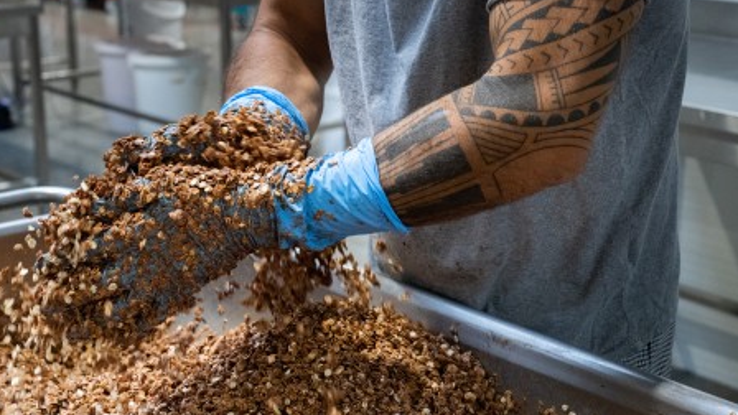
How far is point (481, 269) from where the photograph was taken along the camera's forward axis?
1.42 m

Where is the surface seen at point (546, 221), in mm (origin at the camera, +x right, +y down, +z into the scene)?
(228, 18, 1372)

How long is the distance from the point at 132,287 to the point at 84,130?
4685 millimetres

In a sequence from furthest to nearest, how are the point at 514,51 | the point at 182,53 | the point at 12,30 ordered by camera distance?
the point at 182,53
the point at 12,30
the point at 514,51

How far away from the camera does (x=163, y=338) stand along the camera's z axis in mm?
1584

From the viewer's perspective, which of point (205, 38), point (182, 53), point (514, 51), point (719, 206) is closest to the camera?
point (514, 51)

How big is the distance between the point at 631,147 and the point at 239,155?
0.50m

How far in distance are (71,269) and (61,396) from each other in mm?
274

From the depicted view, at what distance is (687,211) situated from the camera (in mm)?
2916

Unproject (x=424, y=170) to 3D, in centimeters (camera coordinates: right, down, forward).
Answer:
(6, -4, 116)

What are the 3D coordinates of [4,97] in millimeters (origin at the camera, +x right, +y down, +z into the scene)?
(-2131, -640, 6148)

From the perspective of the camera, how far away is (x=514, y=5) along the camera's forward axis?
113cm

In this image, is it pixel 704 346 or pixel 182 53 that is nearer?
pixel 704 346

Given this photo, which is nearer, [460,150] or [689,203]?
[460,150]

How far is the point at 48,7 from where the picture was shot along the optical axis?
27.4 ft

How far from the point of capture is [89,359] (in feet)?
5.00

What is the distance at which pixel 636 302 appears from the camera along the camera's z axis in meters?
1.48

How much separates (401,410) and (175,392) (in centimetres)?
32

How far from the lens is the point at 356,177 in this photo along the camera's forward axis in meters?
1.20

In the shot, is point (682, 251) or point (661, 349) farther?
point (682, 251)

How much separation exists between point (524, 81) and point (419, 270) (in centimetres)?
44

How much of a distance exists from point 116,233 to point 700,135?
160 centimetres

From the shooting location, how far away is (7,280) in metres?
1.61
